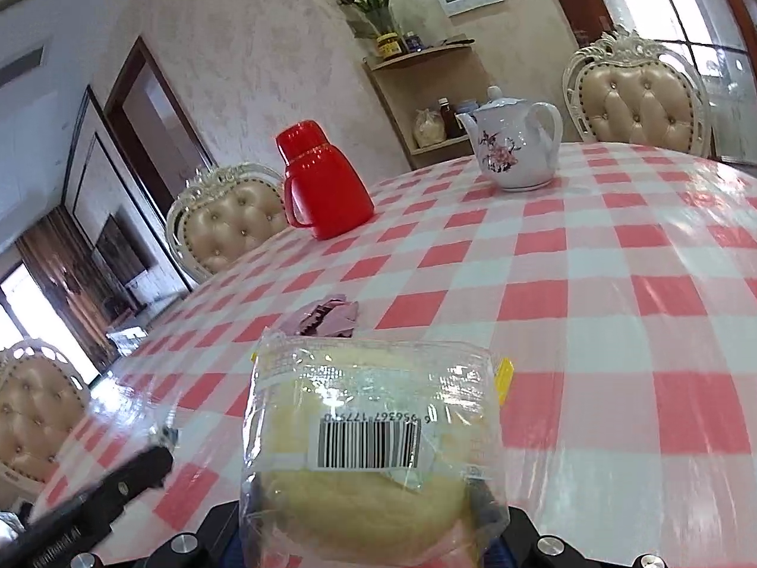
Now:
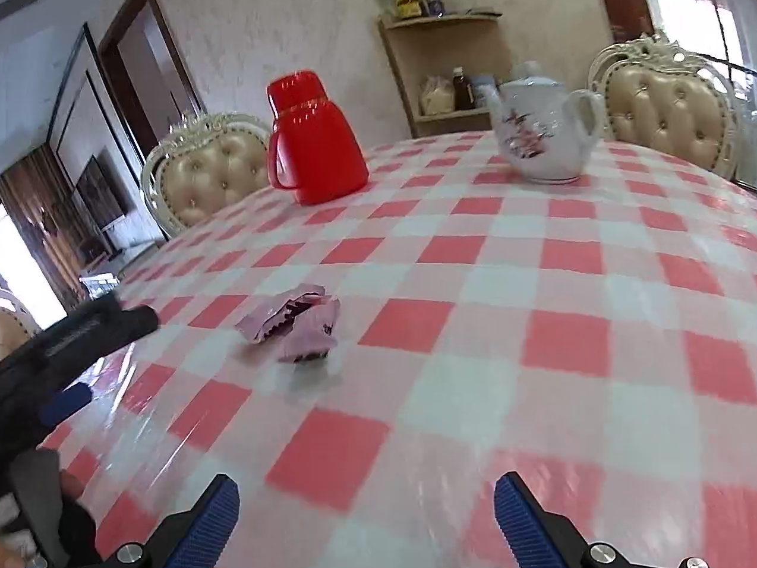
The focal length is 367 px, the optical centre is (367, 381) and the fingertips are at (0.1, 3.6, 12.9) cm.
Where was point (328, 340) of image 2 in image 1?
[351, 326]
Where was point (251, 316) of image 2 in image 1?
[287, 321]
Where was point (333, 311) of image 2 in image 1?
[354, 310]
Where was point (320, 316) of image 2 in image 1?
[344, 313]
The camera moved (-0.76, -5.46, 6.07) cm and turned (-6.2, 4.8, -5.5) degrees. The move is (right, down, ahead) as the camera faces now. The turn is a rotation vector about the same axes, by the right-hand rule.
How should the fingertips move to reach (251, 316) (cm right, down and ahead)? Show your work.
In image 1: (287, 321)
Lens distortion: small
Corrected for the turn = (287, 321) rotated by (6.2, -4.8, 5.5) degrees = (260, 268)
Disparity in y = 268 - 316 = -48 px
Pixels from centre = 268 - 381 = -113 px
Depth = (focal length × move down - pixels from centre × move ahead) / disparity = (367 × (-5.46) - (-113) × 6.07) / (-48) = (-2003.82 - (-685.91)) / (-48) = -1317.91 / (-48) = 27.5 cm
Right of the camera ≈ -9.2 cm
Down from the camera ≈ -5.1 cm
Offset = (right, down, depth) - fingertips = (-9.2, -5.1, 27.5) - (0.1, 3.6, 12.9) = (-9.3, -8.7, 14.6) cm
Between the fingers? no
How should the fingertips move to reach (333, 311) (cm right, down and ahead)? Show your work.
In image 1: (354, 310)
Lens distortion: small
Corrected for the turn = (354, 310) rotated by (6.2, -4.8, 5.5) degrees = (331, 265)
Disparity in y = 265 - 311 = -46 px
Pixels from centre = 265 - 381 = -116 px
Depth = (focal length × move down - pixels from centre × move ahead) / disparity = (367 × (-5.46) - (-116) × 6.07) / (-46) = (-2003.82 - (-704.12)) / (-46) = -1299.7 / (-46) = 28.3 cm
Right of the camera = (x - centre x) × depth / focal length = (333 - 367) × 28.3 / 367 = -2.6 cm
Down from the camera = (y - centre y) × depth / focal length = (311 - 381) × 28.3 / 367 = -5.4 cm
Offset = (right, down, depth) - fingertips = (-2.6, -5.4, 28.3) - (0.1, 3.6, 12.9) = (-2.7, -9.0, 15.4) cm
Between the fingers? no
